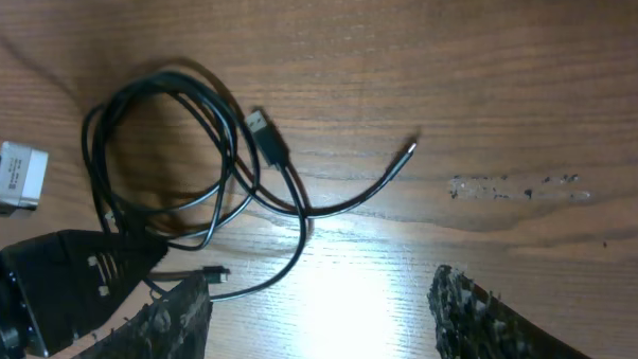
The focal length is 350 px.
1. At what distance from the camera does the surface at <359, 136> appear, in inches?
Approximately 9.3 in.
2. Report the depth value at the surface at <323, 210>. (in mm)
Roughly 257 mm from the viewpoint.
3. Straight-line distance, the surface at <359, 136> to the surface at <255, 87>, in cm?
They're about 8.2 cm apart.
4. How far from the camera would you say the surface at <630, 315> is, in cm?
About 22.4 cm.
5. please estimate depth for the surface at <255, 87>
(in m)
0.246 m from the camera.
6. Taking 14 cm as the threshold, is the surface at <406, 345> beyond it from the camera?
Yes
